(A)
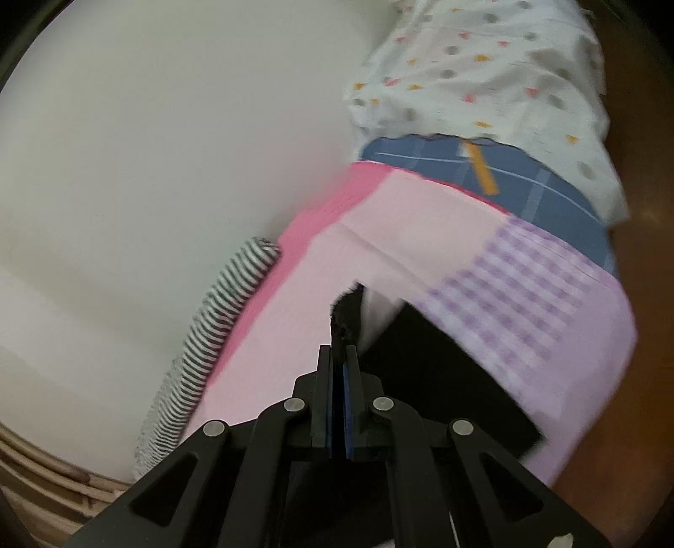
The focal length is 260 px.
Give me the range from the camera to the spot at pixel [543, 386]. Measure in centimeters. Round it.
14
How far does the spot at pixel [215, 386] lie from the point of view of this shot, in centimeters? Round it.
50
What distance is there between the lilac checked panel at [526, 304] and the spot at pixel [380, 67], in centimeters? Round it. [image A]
64
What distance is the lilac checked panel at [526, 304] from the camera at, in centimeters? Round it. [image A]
20
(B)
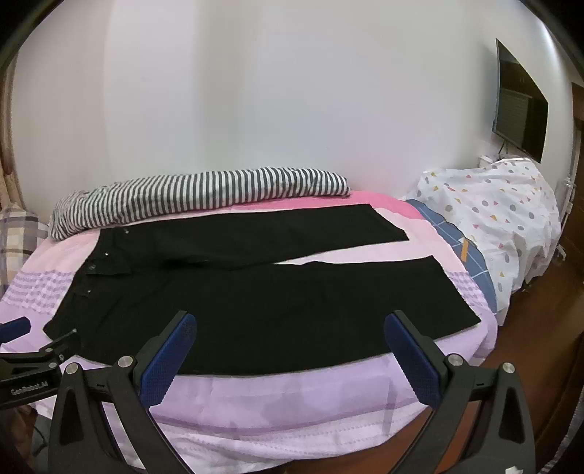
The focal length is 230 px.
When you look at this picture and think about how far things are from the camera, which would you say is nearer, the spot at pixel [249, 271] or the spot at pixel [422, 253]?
spot at pixel [249, 271]
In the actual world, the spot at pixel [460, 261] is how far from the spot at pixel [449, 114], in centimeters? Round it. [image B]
67
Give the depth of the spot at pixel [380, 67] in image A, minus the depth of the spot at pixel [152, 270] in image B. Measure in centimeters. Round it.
12
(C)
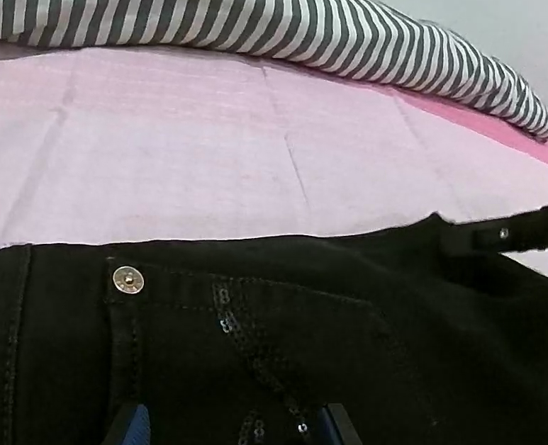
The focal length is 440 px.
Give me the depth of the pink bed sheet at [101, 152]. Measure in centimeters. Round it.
23
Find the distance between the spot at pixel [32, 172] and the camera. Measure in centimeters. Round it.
20
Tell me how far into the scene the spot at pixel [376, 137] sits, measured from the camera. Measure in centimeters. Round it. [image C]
35
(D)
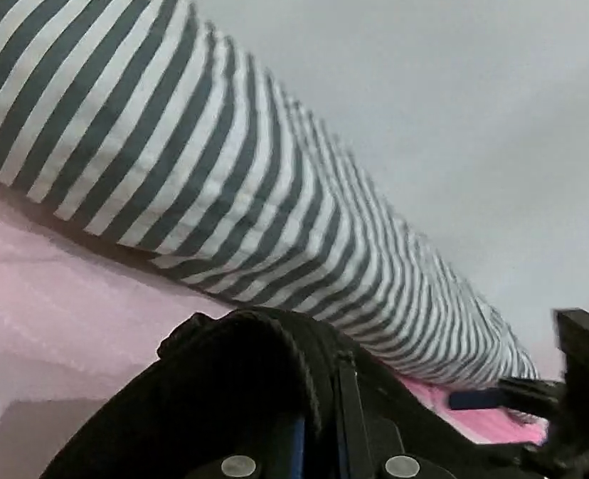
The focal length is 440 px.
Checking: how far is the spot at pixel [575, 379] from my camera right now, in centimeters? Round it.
29
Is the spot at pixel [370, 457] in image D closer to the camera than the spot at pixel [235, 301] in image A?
Yes
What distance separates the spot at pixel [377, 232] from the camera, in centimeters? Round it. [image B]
50
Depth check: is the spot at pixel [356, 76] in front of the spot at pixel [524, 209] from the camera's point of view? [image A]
No
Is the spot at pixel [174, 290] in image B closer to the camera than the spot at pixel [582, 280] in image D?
Yes
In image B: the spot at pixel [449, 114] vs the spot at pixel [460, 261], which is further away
spot at pixel [449, 114]
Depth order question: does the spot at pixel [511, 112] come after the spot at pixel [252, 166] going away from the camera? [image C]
Yes
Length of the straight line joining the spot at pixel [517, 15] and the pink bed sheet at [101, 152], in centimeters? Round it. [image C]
67
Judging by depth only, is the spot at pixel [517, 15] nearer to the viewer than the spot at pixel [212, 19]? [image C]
No
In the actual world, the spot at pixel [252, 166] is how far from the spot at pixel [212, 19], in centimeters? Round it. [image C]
15
